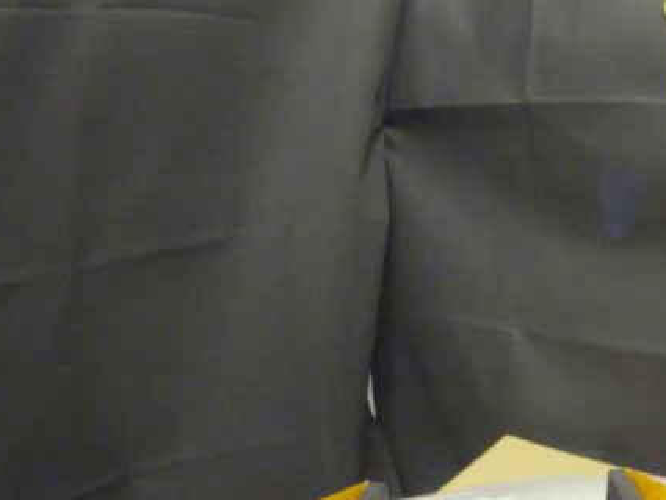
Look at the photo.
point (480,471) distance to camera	25.4 inches.
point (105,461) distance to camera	26.8 inches.
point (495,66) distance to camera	29.9 inches.
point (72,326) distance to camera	25.7 inches.
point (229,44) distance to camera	29.2 inches.
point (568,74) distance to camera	25.9 inches.
